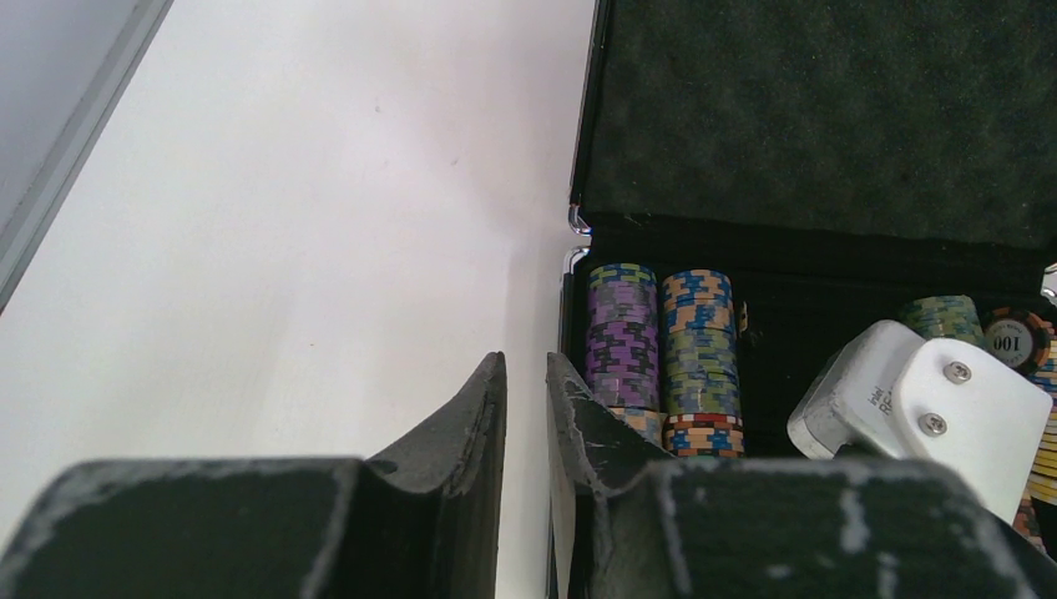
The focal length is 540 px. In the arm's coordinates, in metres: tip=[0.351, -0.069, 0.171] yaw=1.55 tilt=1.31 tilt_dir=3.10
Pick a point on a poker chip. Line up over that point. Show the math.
Poker chip: at (1015, 330)
Spot straight below the gripper: (506, 455)
Gap right in the image ~ 0.275 m
Gap up in the image ~ 0.058 m
Image right, in the arm's axes = (cos(yaw), sin(yaw)) = (cos(1.55), sin(1.55)) = (0.021, 1.000)
Image up, in the arm's axes = (-sin(yaw), cos(yaw)) = (-1.000, 0.021)
Move = gap right * image right + gap up * image up = 0.275 * (0.021, 1.000) + 0.058 * (-1.000, 0.021) = (-0.052, 0.276) m
New position = tip + move = (0.351, -0.069) + (-0.052, 0.276) = (0.299, 0.207) m
Distance to move = sqrt((-0.052)**2 + 0.276**2) = 0.281 m
Already lined up (within 0.02 m)? 0.281 >= 0.02, so no
